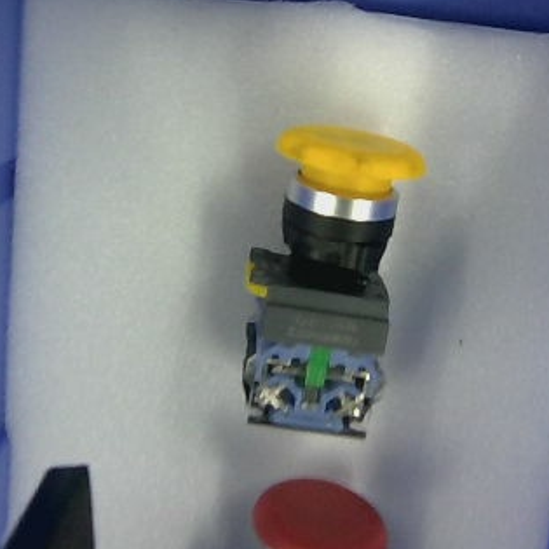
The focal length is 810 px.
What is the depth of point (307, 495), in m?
0.235
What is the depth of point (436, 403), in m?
0.243
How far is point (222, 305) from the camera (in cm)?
23.6
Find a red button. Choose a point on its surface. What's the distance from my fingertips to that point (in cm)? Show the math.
Where the fingertips would meet: pixel (331, 478), depth ≈ 16.0 cm
Red button: pixel (325, 530), depth ≈ 22.3 cm
Forward = object depth - fingertip depth = 22.3 - 16.0 = 6.3 cm
Right of the fingertips ≈ 0.3 cm
Down from the fingertips ≈ 3.7 cm
Distance = sqrt(forward^2 + right^2 + down^2) = sqrt(6.3^2 + 0.3^2 + 3.7^2) = 7.3 cm
